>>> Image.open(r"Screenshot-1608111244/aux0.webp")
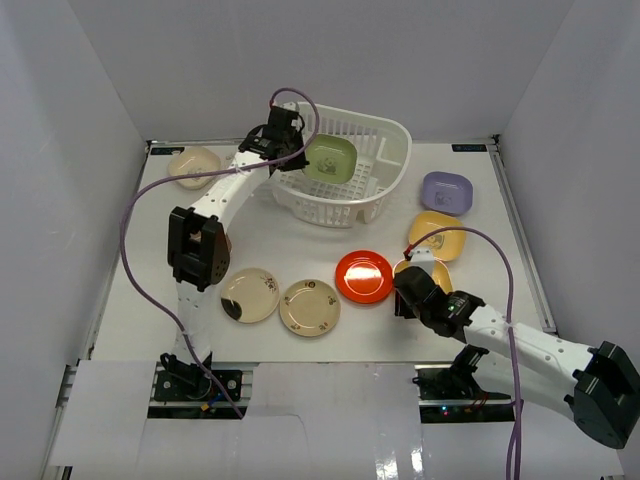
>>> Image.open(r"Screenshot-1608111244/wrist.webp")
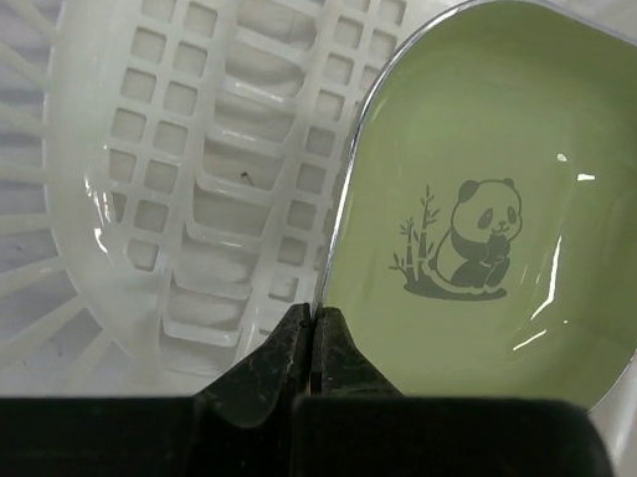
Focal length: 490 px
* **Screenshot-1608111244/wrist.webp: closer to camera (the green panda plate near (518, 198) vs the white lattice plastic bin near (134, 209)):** the green panda plate
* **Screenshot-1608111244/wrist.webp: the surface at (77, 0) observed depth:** 23.8cm
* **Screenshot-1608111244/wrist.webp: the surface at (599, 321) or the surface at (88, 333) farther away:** the surface at (88, 333)
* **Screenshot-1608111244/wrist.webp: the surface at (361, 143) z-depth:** 17.5cm
